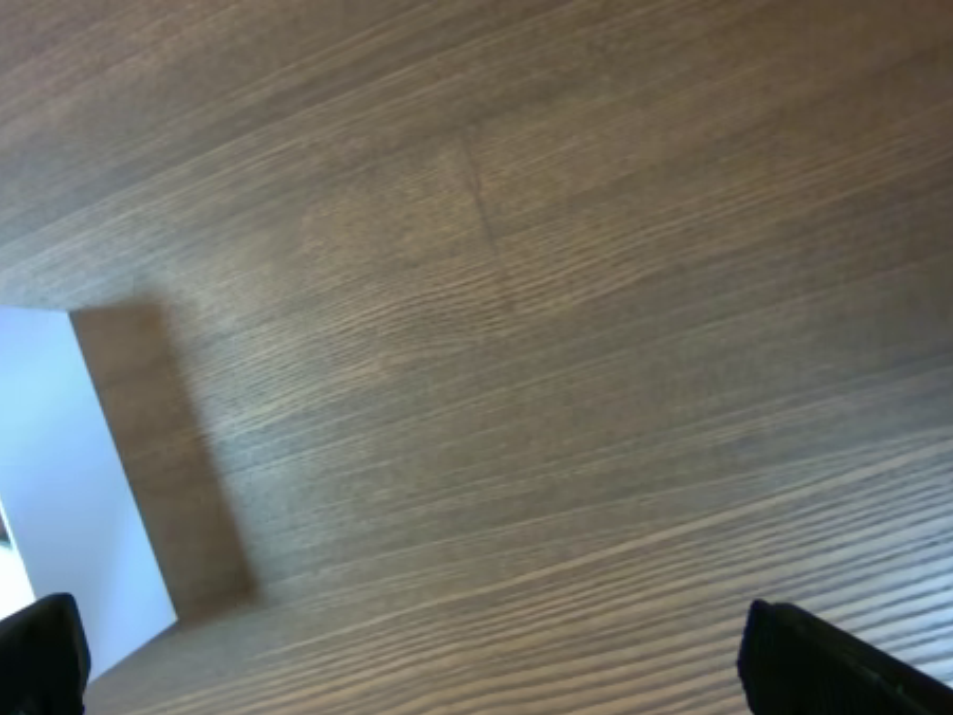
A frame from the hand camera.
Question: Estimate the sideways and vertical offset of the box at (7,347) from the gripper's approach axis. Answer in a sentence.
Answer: Move the gripper 21.2 cm to the left and 5.5 cm down.

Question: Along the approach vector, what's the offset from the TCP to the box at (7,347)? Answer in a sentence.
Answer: To be level with the box at (7,347), the gripper must still advance 24.0 cm.

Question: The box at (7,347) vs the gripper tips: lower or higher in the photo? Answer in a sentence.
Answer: The box at (7,347) is higher in the photo.

